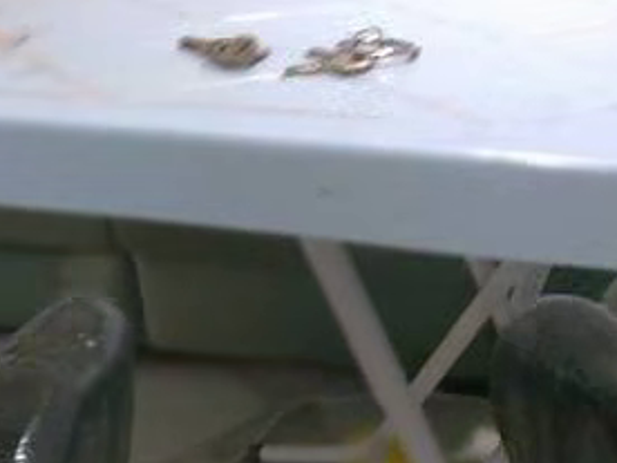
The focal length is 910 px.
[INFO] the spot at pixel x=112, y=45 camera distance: 48.1 cm
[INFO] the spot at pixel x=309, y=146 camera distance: 35.9 cm
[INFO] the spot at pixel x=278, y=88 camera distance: 40.7 cm
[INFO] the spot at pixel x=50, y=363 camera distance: 7.8 cm
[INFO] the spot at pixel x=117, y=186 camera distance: 37.9 cm
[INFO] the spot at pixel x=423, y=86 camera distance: 40.9 cm
